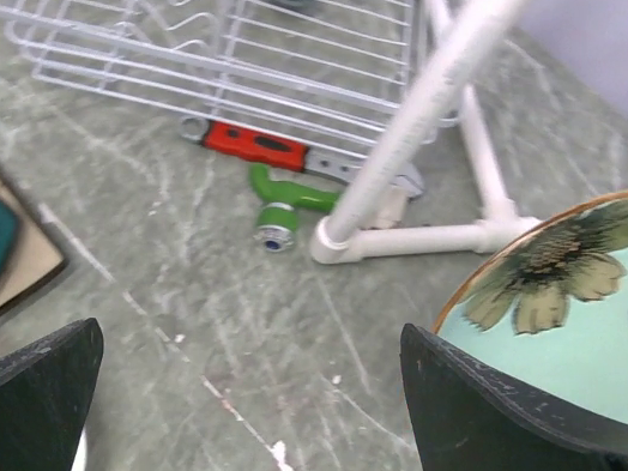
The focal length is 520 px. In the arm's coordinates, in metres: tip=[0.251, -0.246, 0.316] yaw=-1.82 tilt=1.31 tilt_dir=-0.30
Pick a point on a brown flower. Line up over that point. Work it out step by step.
Brown flower: at (549, 277)
Going straight down, the gripper lands at: (194, 440)
Offset right in the picture: about 0.160 m
Offset up in the picture: about 0.060 m
Picture right, in the arm's axes = (cos(yaw), sin(yaw)) = (cos(-1.82), sin(-1.82)) = (-0.247, -0.969)
Picture up, in the arm's axes = (-sin(yaw), cos(yaw)) = (0.969, -0.247)
Move = offset right * picture right + offset up * picture up = 0.160 * (-0.247, -0.969) + 0.060 * (0.969, -0.247) = (0.019, -0.170) m
Target = tip + move = (0.251, -0.246) + (0.019, -0.170) = (0.270, -0.416) m
Length of the move = sqrt(0.019^2 + (-0.170)^2) = 0.171 m
Lined up to begin with (within 0.02 m)? 0.171 >= 0.02, so no
